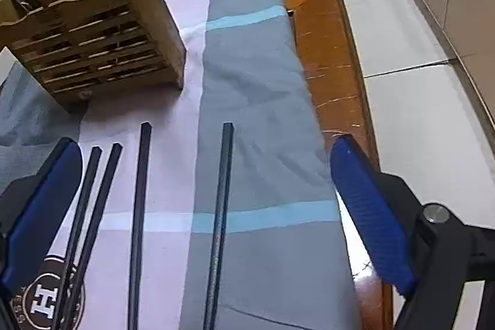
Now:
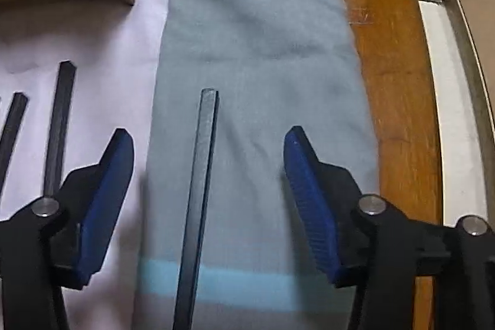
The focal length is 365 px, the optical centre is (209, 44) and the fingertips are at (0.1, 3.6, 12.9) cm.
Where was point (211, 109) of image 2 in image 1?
[229, 132]
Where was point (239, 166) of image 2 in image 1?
[245, 158]
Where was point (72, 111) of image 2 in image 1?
[151, 149]
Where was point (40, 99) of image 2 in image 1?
[130, 146]
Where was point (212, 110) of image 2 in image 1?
[229, 133]
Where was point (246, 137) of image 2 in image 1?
[248, 143]
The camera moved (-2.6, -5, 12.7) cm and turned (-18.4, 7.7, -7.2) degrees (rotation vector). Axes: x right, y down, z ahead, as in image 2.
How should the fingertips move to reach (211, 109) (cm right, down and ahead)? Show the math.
Same point in image 1: (229, 132)
Lens distortion: small
Without the rotation = (229, 132) rotated by (18.4, -7.7, 7.2) degrees = (176, 12)
Shift in y = 12 − 109 = -97 px
Pixels from centre = 12 − 44 = -32 px
Depth = (focal length × move down − pixels from centre × move ahead) ÷ shift = (365 × (-5) − (-32) × 12.7) ÷ (-97) = (-1825 − (-406.4)) ÷ (-97) = -1418.6 ÷ (-97) = 14.6 cm
Right of the camera = (x − centre x) × depth ÷ focal length = (211 − 209) × 14.6 ÷ 365 = 0.1 cm
Down from the camera = (y − centre y) × depth ÷ focal length = (109 − 44) × 14.6 ÷ 365 = 2.6 cm
Offset = (right, down, depth) − fingertips = (0.1, 2.6, 14.6) − (0.1, 3.6, 12.9) = (0.0, -1.0, 1.7) cm
Between the fingers? no
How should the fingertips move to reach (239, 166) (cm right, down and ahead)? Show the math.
Same point in image 1: (245, 158)
Lens distortion: small
Without the rotation = (245, 158) rotated by (18.4, -7.7, 7.2) degrees = (188, 38)
Shift in y = 38 − 166 = -128 px
Pixels from centre = 38 − 44 = -6 px
Depth = (focal length × move down − pixels from centre × move ahead) ÷ shift = (365 × (-5) − (-6) × 12.7) ÷ (-128) = (-1825 − (-76.2)) ÷ (-128) = -1748.8 ÷ (-128) = 13.7 cm
Right of the camera ≈ 1.2 cm
Down from the camera ≈ 4.8 cm
Offset = (right, down, depth) − fingertips = (1.2, 4.8, 13.7) − (0.1, 3.6, 12.9) = (1.1, 1.2, 0.8) cm
Between the fingers? maybe
